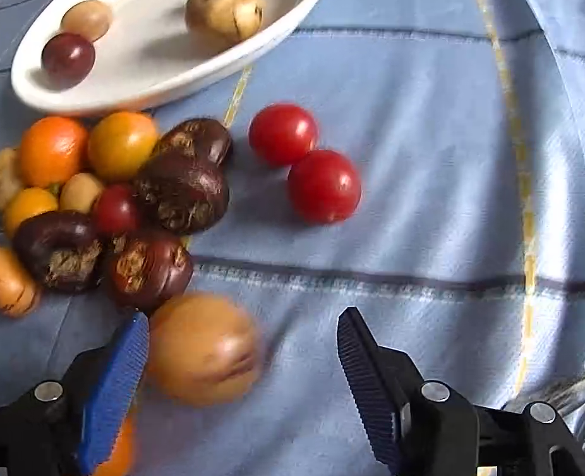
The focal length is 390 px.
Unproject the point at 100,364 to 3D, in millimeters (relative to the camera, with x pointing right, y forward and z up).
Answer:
(-44, 80, -30)

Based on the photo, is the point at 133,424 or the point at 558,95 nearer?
the point at 133,424

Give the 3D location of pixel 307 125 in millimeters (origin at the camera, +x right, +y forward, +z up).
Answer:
(7, 171, 51)

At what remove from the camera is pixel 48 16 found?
10.06 inches

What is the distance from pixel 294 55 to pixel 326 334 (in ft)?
0.54

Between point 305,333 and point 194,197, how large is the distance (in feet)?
0.24

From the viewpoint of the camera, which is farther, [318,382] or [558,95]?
[558,95]

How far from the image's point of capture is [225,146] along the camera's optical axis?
180mm

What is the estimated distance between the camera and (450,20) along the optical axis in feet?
0.71

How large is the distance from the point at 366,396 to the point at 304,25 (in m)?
0.23

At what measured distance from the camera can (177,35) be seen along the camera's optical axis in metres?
0.24

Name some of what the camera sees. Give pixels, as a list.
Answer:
- tan-orange fruit [206,349]
- orange [111,463]

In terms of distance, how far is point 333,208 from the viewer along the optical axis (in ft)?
0.51

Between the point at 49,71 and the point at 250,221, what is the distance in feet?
0.60

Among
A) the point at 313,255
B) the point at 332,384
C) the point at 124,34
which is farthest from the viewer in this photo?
the point at 124,34

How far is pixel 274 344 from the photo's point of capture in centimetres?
15.5

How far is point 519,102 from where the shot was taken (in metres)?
0.18

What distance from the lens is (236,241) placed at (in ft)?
0.58
